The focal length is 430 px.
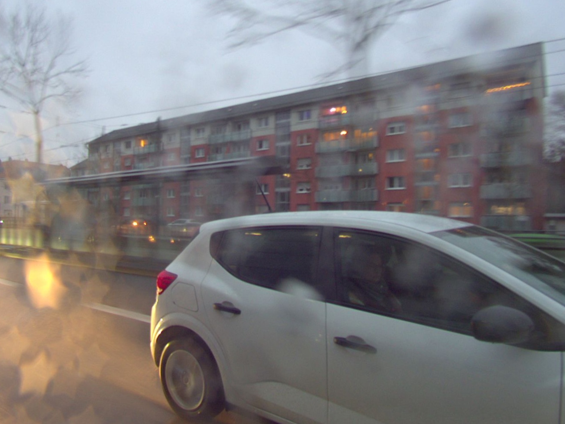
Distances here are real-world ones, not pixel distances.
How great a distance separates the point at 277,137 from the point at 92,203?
132 feet

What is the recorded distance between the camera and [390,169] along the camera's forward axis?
44.0 metres

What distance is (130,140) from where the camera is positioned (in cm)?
6592

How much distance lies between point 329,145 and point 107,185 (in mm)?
34596

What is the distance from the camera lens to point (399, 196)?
43601 millimetres

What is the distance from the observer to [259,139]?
52.5m

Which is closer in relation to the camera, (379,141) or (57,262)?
(57,262)

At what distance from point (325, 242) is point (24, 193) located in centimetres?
7433

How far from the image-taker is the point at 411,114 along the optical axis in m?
43.2

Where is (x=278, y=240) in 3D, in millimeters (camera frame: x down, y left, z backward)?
(191, 36, -2968)

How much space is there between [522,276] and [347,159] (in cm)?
4408

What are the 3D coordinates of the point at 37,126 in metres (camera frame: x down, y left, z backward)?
(-3.37, 9.87, -16.19)

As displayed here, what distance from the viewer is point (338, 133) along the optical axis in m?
48.5

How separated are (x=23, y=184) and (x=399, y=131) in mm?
37374

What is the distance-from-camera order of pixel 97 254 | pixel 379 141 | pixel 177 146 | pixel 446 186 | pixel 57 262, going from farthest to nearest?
1. pixel 177 146
2. pixel 379 141
3. pixel 446 186
4. pixel 97 254
5. pixel 57 262

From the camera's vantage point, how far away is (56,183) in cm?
1396

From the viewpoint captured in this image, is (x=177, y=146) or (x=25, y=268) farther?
(x=177, y=146)

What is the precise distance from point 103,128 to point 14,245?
18.1 metres

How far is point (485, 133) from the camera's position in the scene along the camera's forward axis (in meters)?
39.6

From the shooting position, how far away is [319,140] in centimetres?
4832

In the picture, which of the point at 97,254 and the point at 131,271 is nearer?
the point at 131,271

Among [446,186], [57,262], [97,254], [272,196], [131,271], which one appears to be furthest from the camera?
[272,196]

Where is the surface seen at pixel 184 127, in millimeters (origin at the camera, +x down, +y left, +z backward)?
(-11535, 13671, -58672)
